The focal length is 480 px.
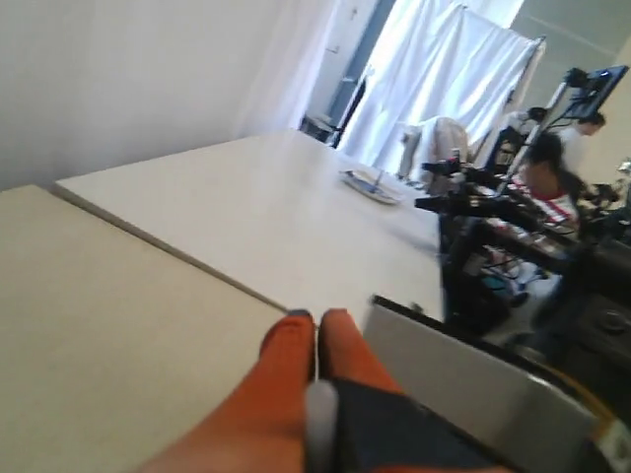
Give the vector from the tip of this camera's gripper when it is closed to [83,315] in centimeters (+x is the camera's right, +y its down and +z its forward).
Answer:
(-27.9, 9.0, 46.6)

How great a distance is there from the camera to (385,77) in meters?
2.968

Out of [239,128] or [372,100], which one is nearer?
[239,128]

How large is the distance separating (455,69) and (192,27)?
2.040 metres

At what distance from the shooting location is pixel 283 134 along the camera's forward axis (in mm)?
1940

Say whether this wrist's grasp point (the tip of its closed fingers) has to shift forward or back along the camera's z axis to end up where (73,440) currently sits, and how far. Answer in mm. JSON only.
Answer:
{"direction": "forward", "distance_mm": 320}

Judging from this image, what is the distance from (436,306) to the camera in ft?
3.423

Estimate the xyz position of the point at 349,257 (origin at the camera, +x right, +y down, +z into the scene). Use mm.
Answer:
(78, 97, 1084)

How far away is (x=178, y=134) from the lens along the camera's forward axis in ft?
4.246

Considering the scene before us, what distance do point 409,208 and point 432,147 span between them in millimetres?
786

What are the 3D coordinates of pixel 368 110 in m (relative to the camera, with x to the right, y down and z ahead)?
(0.337, -0.651, 3.052)

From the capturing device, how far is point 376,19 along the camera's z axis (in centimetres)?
339.7

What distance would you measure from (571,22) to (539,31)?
0.207 meters

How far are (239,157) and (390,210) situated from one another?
1.724ft

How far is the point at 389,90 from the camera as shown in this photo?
9.753 ft

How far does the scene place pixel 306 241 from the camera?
105.7 cm

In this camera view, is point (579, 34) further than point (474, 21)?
Yes

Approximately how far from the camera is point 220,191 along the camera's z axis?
110.6cm

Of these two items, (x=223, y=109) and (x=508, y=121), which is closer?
(x=223, y=109)

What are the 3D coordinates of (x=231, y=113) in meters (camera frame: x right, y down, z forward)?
(-0.260, -0.313, 1.510)

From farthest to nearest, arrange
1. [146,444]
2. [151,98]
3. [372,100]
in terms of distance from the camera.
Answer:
[372,100]
[151,98]
[146,444]

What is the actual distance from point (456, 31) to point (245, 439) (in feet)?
9.858

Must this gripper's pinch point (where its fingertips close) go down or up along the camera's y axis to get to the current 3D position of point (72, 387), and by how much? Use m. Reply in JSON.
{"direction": "down", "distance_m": 0.141}

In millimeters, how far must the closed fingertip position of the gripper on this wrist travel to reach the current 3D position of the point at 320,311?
711

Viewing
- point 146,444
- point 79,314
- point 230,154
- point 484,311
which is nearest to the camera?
point 146,444

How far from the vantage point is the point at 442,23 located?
9.105 ft

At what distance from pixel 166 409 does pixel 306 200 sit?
2.764 feet
